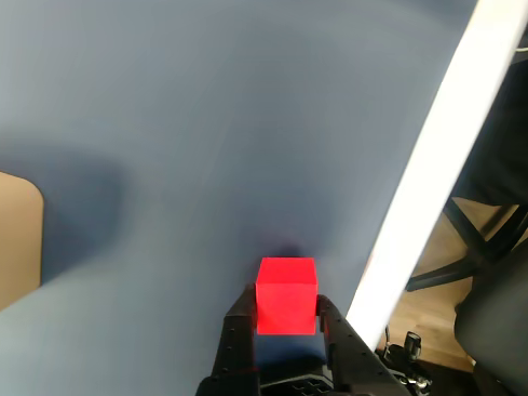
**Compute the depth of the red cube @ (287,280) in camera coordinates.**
That's 137 millimeters.

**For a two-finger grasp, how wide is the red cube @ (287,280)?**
31 millimeters wide.

